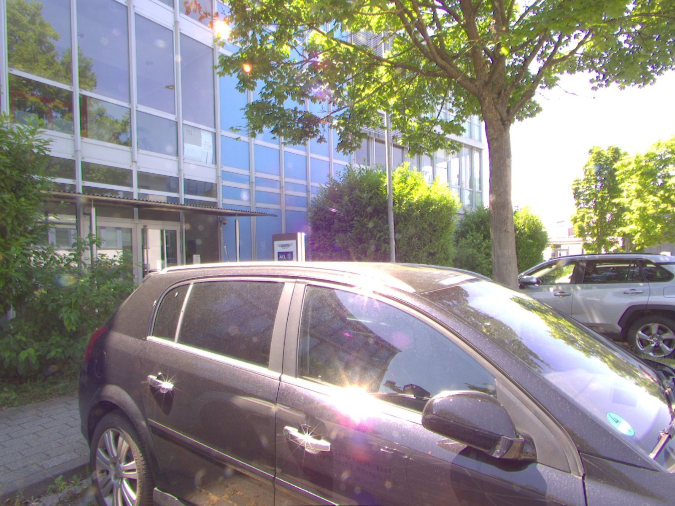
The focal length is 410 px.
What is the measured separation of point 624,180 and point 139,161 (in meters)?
24.0

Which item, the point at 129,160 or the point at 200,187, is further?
the point at 200,187

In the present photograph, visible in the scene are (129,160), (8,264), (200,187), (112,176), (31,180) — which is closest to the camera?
(8,264)

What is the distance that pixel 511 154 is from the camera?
5.16 m

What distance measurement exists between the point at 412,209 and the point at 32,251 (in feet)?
27.0

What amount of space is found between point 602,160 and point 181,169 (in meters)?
24.3

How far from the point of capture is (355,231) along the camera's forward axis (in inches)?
428

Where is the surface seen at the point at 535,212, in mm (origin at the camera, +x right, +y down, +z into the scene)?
(8441, -1658, 17714)

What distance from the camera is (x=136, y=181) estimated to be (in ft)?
31.5

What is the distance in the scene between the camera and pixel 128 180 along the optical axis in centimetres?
1080

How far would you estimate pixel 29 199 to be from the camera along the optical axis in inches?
188

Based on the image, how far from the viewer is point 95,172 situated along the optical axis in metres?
9.79

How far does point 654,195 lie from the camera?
20420 mm

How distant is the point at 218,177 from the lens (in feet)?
37.8

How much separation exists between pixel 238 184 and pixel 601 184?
22.7 m

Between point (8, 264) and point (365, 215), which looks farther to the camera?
point (365, 215)

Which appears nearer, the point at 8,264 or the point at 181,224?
the point at 8,264

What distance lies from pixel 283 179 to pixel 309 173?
122 cm

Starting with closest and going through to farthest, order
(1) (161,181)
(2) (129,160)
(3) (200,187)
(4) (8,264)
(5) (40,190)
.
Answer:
(4) (8,264) < (5) (40,190) < (2) (129,160) < (1) (161,181) < (3) (200,187)

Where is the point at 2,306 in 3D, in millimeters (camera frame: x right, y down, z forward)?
(-3735, 572, 4597)

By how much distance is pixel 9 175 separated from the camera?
14.7ft

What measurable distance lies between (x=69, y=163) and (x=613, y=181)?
2814 cm

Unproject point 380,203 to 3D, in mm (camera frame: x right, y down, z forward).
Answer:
(1133, -1244, 10891)
